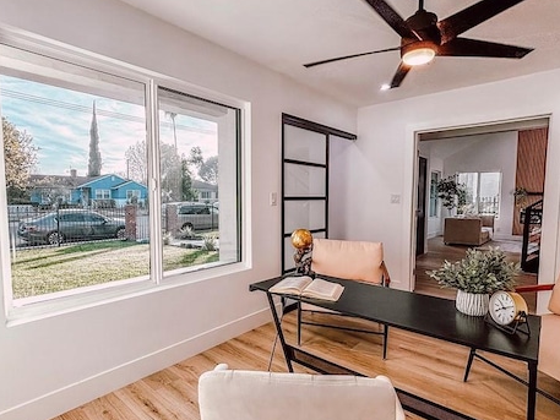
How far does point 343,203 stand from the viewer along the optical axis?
15.9 feet

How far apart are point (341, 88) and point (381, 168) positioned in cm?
119

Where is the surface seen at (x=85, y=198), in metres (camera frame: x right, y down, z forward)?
(-1.29, -0.07, 2.15)

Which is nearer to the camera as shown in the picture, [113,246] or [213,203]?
[113,246]

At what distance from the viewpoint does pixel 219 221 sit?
10.2ft

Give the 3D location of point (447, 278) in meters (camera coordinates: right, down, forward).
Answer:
(0.86, 0.36, 1.79)

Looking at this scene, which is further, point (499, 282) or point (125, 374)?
point (125, 374)

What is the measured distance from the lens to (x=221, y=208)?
10.2 ft

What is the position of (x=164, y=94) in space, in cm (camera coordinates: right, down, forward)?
(-89, -88, 257)

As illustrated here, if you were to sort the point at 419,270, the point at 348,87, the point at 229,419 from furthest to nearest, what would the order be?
the point at 419,270, the point at 348,87, the point at 229,419

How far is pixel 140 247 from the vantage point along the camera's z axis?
7.99 ft

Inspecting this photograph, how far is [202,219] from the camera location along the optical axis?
291 cm

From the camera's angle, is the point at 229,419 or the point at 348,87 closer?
the point at 229,419

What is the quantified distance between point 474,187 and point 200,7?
10.5 meters

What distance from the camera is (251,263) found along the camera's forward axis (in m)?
3.18

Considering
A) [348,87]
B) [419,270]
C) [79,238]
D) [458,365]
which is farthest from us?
[419,270]

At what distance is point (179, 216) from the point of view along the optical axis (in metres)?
2.71

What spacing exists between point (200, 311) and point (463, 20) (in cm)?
254

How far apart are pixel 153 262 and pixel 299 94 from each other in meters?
2.38

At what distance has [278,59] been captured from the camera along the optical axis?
3098 millimetres

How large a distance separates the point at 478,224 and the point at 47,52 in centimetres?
881

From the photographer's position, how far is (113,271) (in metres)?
2.30

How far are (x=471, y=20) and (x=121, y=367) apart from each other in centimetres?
286
